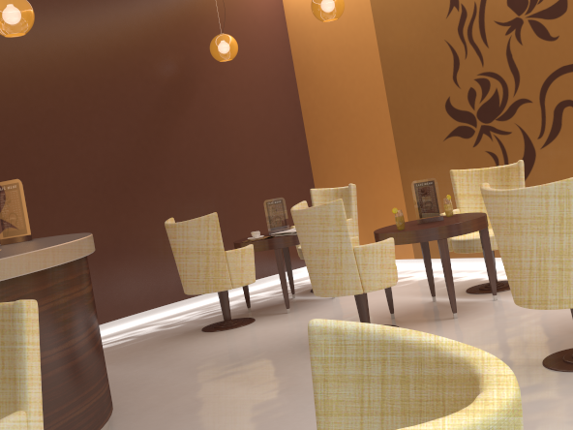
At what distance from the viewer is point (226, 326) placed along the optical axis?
7.55m

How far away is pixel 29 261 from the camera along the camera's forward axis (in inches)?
163

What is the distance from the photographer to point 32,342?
9.27ft

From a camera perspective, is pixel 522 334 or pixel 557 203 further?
pixel 522 334

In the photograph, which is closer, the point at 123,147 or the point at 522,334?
the point at 522,334

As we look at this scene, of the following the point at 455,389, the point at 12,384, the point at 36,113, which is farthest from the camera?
the point at 36,113

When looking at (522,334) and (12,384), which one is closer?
(12,384)

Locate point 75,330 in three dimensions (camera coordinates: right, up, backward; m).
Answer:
(-1.09, -0.59, -4.52)

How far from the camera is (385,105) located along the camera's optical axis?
355 inches

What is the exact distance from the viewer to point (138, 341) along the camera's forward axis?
769 centimetres

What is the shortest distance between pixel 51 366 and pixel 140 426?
84 cm

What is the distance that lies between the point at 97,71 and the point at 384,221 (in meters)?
3.41

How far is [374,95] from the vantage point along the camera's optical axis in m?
9.13

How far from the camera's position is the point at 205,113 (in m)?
9.43

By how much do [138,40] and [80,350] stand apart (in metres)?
5.09

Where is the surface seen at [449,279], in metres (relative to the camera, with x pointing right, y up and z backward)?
(1.18, -0.46, -6.21)

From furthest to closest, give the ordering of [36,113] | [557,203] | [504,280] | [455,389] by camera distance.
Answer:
[36,113]
[504,280]
[557,203]
[455,389]

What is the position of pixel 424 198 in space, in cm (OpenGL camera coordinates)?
(107, 13, -663)

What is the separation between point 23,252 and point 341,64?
5872mm

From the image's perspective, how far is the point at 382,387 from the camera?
143 centimetres

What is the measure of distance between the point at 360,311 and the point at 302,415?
5.78 ft

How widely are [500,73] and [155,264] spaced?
3942 millimetres

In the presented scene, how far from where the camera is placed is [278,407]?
479cm
